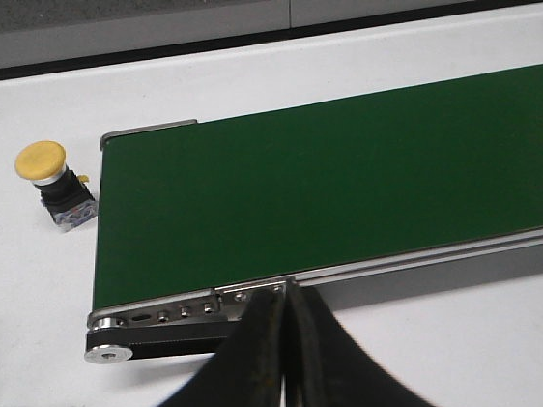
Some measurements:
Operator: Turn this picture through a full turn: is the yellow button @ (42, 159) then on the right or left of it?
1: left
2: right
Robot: 1
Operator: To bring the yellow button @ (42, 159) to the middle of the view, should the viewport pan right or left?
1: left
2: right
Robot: 1
